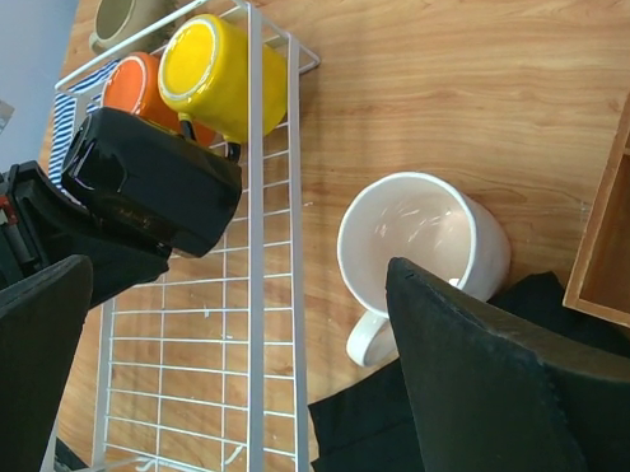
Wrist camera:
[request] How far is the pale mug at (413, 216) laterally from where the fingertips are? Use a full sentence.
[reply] Measured sideways from the fingers, the position of the pale mug at (413, 216) is 117 millimetres right.
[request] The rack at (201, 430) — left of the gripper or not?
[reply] Yep
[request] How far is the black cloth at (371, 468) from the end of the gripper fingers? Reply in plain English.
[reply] Distance from the fingertips to the black cloth at (371, 468): 261 millimetres.
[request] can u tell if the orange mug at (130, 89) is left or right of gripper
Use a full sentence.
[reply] Relative to the end effector, the orange mug at (130, 89) falls on the left.
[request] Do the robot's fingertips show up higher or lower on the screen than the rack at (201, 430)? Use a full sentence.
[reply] The robot's fingertips are higher in the 2D image.
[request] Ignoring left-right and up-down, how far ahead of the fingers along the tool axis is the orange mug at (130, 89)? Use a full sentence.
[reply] The fingertips would draw even with the orange mug at (130, 89) after a forward move of 283 millimetres.
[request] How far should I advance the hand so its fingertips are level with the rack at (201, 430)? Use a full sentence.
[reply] In the gripper's forward direction, the gap from the tips to the rack at (201, 430) measures 62 millimetres.
